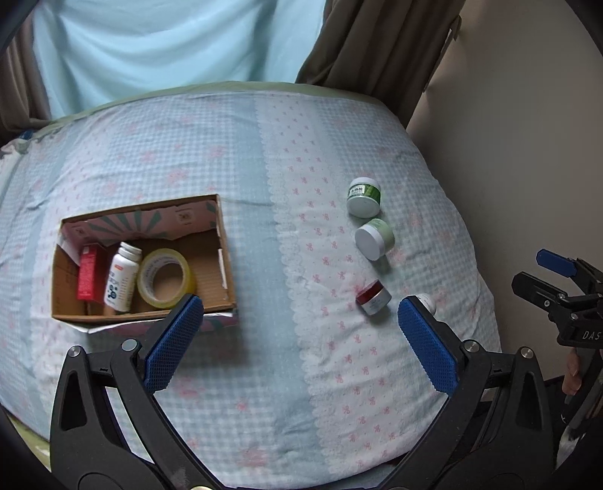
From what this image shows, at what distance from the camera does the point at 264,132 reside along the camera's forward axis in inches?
21.32

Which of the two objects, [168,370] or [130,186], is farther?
[130,186]

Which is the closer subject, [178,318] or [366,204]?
[178,318]

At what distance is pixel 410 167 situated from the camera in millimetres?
600

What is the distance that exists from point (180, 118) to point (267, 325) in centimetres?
55.2

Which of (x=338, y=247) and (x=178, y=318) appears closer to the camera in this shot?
(x=178, y=318)

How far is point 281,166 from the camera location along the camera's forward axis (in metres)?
0.499

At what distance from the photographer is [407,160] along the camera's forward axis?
61.4 cm

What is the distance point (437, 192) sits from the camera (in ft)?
1.927

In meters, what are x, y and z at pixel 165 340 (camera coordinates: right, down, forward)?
(-0.053, 0.043, 0.072)

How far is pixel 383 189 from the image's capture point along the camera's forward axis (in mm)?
530

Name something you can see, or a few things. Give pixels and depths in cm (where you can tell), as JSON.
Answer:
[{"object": "red carton", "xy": [90, 276]}, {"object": "patterned bedspread", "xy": [263, 376], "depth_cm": 30.5}, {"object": "cardboard box", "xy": [222, 260], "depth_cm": 29.4}]

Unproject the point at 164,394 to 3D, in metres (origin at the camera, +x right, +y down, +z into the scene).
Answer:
(-0.215, 0.257, 0.249)

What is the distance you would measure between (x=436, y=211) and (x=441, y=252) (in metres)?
0.123

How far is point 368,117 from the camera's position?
664 millimetres

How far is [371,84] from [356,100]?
15.8 cm

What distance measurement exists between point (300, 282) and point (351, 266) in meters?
0.103

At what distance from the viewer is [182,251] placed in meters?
0.367
